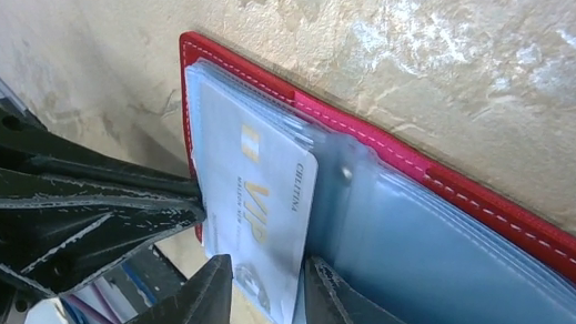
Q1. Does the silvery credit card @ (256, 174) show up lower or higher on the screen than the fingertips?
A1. higher

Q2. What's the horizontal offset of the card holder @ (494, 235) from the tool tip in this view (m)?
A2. 0.049 right

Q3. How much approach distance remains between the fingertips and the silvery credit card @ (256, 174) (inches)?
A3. 0.7

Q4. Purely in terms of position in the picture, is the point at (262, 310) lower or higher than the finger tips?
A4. lower

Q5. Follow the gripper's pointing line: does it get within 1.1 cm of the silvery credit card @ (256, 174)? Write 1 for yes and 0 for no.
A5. 0

